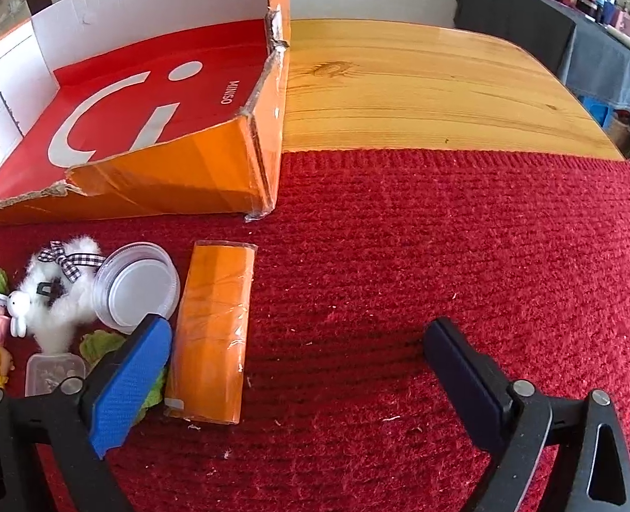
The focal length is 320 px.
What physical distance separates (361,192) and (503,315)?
88mm

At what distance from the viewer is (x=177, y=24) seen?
20.7 centimetres

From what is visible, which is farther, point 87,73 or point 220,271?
point 87,73

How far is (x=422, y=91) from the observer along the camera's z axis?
208 millimetres

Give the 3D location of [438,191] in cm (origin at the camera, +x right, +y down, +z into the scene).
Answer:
(6.4, -3.2, 15.3)

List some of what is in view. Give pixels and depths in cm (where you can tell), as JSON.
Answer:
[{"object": "white plush toy", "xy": [56, 292], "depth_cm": 11.0}, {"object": "clear round tub", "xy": [139, 288]}, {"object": "orange wrapped packet", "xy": [213, 328], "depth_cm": 11.0}]

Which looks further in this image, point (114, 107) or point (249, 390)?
point (114, 107)

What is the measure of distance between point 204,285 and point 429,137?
155 millimetres

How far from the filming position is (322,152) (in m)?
0.167

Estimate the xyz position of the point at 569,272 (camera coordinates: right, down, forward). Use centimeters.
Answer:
(13.4, 1.1, 12.7)

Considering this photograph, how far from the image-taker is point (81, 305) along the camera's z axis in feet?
0.373

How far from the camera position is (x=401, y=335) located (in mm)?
116

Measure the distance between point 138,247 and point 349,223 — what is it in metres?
0.097

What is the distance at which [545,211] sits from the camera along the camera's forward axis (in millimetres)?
147

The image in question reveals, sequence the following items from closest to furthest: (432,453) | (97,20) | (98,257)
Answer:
(432,453)
(98,257)
(97,20)

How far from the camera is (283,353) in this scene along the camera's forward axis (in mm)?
113

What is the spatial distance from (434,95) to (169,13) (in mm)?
240

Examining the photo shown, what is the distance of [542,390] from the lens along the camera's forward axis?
0.326 ft
